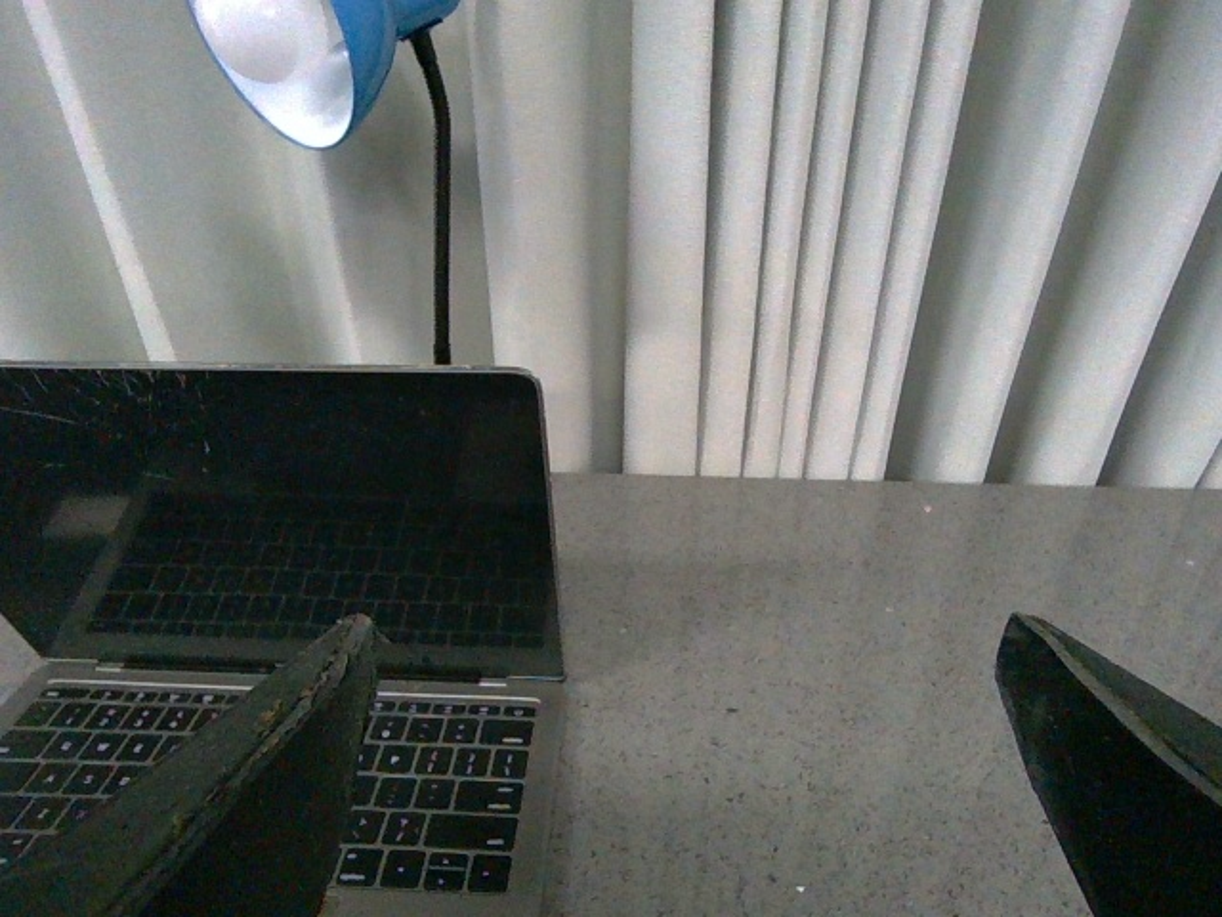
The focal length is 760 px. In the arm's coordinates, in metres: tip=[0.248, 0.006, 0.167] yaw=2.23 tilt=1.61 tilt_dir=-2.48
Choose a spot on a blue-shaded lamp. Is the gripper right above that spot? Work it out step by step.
Blue-shaded lamp: pixel (308, 58)
Spot straight below the gripper: below the picture
Offset right in the picture ≈ -0.151 m
Offset up in the picture ≈ 0.322 m
Picture right, in the arm's axes = (cos(yaw), sin(yaw)) = (cos(2.23), sin(2.23)) = (-0.612, 0.790)
Picture up, in the arm's axes = (-sin(yaw), cos(yaw)) = (-0.790, -0.612)
Move = offset right × picture right + offset up × picture up = -0.151 × (-0.612, 0.790) + 0.322 × (-0.790, -0.612) = (-0.162, -0.316) m
New position = tip + move = (0.248, 0.006) + (-0.162, -0.316) = (0.086, -0.310) m
Length of the move = √((-0.162)² + (-0.316)²) = 0.355 m
Lined up (within 0.02 m)? 0.355 ≥ 0.02, so no
